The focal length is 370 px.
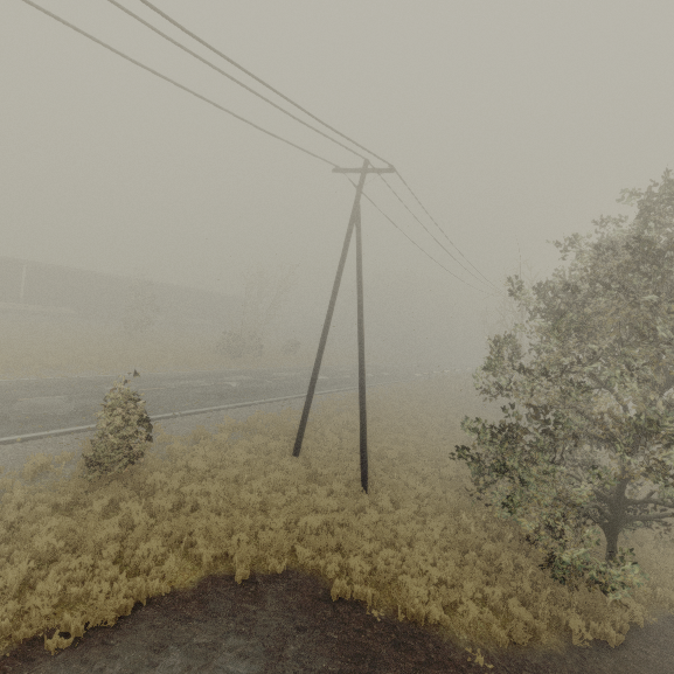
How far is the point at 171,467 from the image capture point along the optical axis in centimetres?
1301

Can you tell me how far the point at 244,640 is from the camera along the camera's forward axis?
743 centimetres

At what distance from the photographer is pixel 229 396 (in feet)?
73.0

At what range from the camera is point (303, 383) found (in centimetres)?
2918

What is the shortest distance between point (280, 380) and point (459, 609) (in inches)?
852

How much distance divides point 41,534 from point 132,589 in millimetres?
2527

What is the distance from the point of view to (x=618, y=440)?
8.66 m

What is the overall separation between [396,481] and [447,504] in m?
2.09

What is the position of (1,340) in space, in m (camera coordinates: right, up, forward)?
(-21.85, -0.30, 24.86)

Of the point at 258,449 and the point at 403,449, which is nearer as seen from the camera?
the point at 258,449

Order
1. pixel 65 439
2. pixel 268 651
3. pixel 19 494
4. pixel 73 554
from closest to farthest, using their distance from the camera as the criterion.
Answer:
pixel 268 651 < pixel 73 554 < pixel 19 494 < pixel 65 439

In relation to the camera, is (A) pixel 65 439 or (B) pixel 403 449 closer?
(A) pixel 65 439

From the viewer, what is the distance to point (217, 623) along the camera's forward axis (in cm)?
770

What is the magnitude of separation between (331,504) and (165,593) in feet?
17.2

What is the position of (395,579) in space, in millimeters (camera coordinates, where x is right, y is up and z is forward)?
(1538, -6396, 9719)

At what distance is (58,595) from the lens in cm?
744

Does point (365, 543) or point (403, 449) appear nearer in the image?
point (365, 543)

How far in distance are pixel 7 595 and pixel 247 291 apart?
28.7 metres

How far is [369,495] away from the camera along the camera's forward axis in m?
13.1

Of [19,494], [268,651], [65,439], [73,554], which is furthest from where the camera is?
[65,439]

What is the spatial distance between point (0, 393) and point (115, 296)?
2719 centimetres

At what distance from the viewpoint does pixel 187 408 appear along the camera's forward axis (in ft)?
62.4
